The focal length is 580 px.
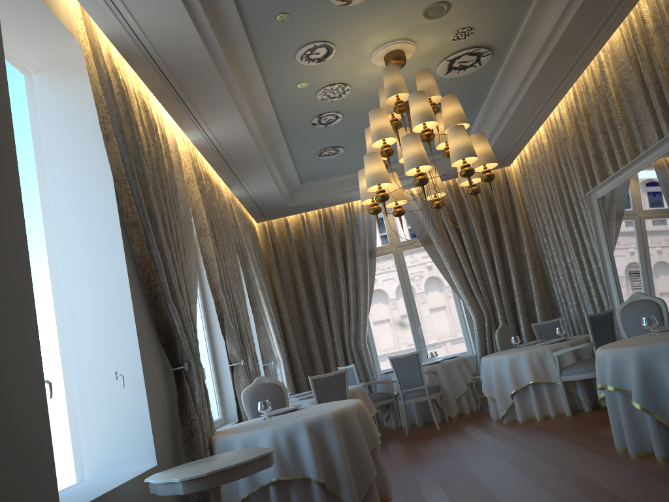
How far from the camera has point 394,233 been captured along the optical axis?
11380 mm

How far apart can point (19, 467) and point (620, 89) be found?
7131mm

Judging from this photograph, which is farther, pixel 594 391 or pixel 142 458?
pixel 594 391

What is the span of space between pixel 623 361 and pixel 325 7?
3.94 metres

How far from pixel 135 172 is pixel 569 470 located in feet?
13.7

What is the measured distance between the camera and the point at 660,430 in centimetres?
428

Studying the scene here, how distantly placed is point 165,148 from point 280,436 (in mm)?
3161

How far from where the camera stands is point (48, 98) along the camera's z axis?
4780mm

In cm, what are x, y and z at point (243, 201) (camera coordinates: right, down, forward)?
(-150, -81, 955)

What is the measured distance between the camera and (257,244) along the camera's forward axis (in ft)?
34.2

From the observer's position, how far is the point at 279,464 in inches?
174

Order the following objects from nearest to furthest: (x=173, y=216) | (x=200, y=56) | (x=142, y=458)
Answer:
(x=142, y=458) → (x=200, y=56) → (x=173, y=216)

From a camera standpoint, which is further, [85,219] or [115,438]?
[85,219]

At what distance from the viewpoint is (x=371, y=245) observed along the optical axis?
11055 millimetres

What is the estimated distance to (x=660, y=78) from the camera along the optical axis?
5.93 m

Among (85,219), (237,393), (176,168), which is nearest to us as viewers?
(85,219)

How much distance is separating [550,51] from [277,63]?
312 centimetres

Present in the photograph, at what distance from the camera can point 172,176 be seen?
602 cm

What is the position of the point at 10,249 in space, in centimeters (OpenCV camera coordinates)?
(-166, -1, 296)

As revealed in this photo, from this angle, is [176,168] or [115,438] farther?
[176,168]

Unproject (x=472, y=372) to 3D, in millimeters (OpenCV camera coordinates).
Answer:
(2229, 1975, 9391)

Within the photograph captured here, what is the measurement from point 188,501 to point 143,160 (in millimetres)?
2837

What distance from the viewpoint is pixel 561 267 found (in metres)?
9.90
